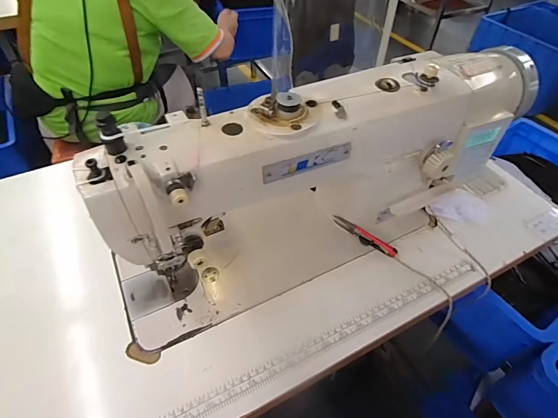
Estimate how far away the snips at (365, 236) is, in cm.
52.9
